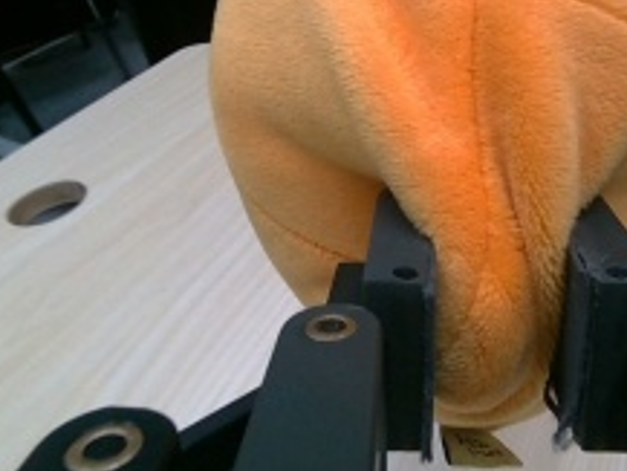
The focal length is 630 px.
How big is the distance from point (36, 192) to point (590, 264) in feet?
1.477

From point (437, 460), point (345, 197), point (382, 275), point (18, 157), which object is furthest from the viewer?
point (18, 157)

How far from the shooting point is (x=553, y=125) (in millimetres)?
75

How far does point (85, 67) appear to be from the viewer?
217.4 centimetres

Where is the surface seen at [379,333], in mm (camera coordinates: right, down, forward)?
(8, 11, 69)

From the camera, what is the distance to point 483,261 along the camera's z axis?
81 millimetres

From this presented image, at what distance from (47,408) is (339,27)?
0.921ft

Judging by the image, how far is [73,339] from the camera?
34.3cm

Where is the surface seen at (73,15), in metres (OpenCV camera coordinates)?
(-0.726, -0.682, 2.064)

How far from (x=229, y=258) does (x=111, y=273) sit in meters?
0.066

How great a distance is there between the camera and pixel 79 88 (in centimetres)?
208.3

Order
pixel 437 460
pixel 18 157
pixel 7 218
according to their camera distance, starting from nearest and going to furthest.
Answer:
1. pixel 437 460
2. pixel 7 218
3. pixel 18 157

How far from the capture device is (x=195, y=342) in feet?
1.058

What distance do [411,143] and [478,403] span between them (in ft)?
0.127

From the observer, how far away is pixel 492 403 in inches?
3.49

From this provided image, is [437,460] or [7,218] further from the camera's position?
[7,218]

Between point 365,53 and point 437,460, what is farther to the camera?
point 437,460

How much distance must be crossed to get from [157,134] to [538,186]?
1.477 ft

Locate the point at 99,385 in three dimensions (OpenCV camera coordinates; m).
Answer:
(-0.095, 0.068, 0.314)

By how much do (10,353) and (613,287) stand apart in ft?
1.091

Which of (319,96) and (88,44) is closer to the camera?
(319,96)

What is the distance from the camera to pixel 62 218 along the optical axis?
1.415 ft

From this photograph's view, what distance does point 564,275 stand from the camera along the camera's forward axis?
80mm
